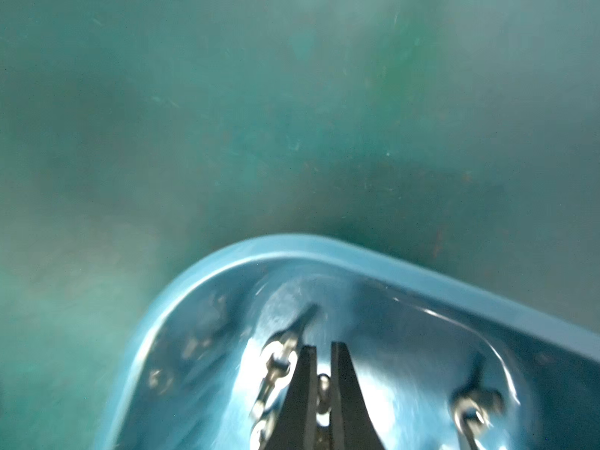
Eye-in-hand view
[request] Does the surface at (44,336) appear closer to the camera than the surface at (310,420) in this picture? Return a boolean.
[reply] false
[request] Does the surface at (359,191) appear closer to the camera than the surface at (24,72) in this picture? Return a boolean.
[reply] true
[request] Need depth of the surface at (568,151) from the camera. (in m) Reply in plain English.
[reply] The photo places the surface at (568,151) at a depth of 0.128 meters.
[request] Checking: how far is the surface at (275,96) from my camera right now, in m? Reply in plain English.
[reply] The surface at (275,96) sits 0.144 meters from the camera.
[request] Please report the distance between the lens and the surface at (231,42). (in m) Reply in plain English.
[reply] From the lens, the surface at (231,42) is about 0.148 meters away.
